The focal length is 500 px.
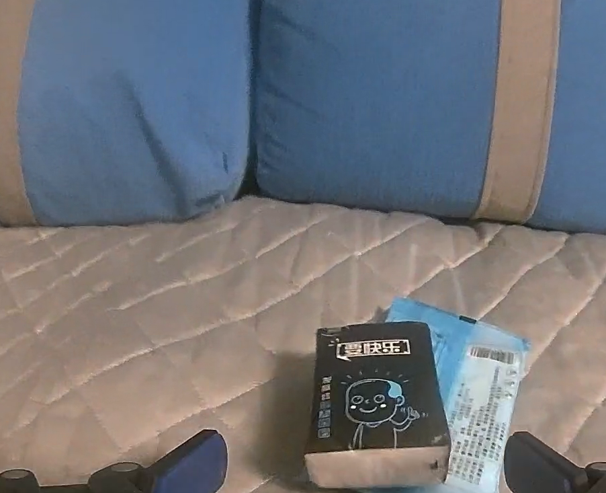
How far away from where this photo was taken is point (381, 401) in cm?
17.0

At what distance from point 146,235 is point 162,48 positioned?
0.436 feet

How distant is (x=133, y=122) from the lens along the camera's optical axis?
328 mm

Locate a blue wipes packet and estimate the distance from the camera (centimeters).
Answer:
(471, 413), 19.2 centimeters

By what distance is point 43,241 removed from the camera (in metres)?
0.353

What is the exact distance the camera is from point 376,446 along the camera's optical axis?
156mm

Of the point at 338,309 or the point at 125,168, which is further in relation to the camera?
the point at 125,168

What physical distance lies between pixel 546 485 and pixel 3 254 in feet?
1.269

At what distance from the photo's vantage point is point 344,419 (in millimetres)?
167

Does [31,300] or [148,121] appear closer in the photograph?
[31,300]

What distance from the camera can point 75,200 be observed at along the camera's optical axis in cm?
35.4

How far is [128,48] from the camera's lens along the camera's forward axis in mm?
319

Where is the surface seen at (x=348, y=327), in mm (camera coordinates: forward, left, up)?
(209, -19, -34)

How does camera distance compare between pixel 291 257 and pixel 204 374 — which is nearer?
pixel 204 374

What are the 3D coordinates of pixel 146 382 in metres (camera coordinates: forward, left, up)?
(0.219, 0.074, -0.061)

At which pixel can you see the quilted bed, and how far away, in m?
(35,332), 0.258 m

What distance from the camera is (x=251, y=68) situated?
13.91 inches

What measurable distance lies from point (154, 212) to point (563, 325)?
286mm

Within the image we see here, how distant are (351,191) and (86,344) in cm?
21.1
